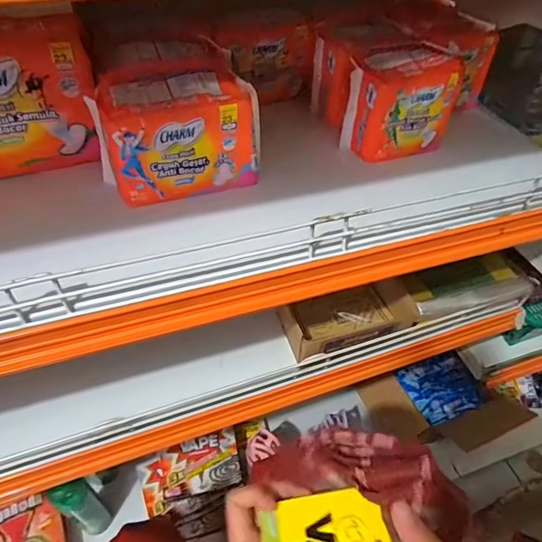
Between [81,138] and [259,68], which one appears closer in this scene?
[81,138]

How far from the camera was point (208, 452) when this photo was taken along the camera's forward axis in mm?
788

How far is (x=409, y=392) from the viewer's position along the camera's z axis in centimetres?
87.5

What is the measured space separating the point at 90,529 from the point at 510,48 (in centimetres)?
114.1

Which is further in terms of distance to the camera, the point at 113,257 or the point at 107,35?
the point at 113,257

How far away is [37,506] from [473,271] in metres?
0.81

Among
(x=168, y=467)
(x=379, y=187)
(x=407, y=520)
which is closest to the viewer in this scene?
(x=407, y=520)

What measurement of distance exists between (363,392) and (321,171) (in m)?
0.51

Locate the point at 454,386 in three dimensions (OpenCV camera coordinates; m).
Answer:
(0.379, 0.240, 0.897)

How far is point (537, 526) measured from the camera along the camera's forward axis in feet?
2.73

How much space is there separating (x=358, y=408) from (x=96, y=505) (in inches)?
21.36

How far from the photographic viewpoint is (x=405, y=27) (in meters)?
0.52

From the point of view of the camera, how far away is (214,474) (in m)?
0.76

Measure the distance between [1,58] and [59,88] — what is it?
0.05 metres

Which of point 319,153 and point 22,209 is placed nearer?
point 22,209

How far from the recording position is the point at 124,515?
0.81 meters

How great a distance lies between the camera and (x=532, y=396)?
963mm

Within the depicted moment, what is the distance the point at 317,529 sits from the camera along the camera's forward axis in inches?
11.94

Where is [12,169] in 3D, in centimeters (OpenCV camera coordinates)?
(-26.5, -10.4, 44.3)

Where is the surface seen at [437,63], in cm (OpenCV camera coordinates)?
(17.1, -21.2, 44.3)

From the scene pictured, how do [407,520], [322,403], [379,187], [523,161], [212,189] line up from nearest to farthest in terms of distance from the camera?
[407,520] → [212,189] → [523,161] → [379,187] → [322,403]

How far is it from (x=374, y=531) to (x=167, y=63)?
438mm

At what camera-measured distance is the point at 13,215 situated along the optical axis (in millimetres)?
535
